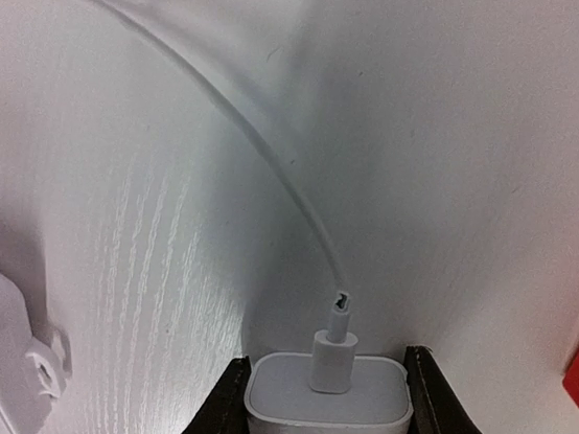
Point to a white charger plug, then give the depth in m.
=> 326,405, 0.075 m
